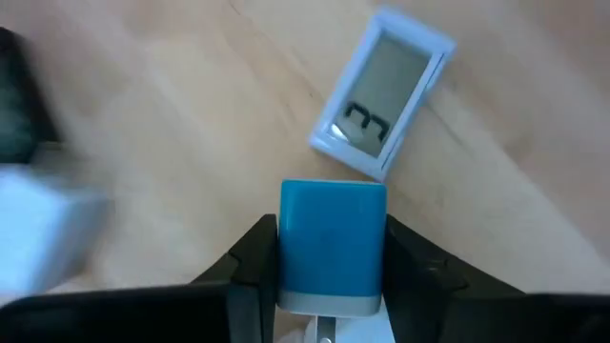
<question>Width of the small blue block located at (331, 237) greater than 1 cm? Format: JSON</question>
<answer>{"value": true}</answer>
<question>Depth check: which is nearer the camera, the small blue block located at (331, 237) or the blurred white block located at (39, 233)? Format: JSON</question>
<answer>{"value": "small blue block"}</answer>
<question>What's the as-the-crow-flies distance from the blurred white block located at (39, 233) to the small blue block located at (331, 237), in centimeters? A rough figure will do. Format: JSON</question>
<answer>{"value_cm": 12}</answer>
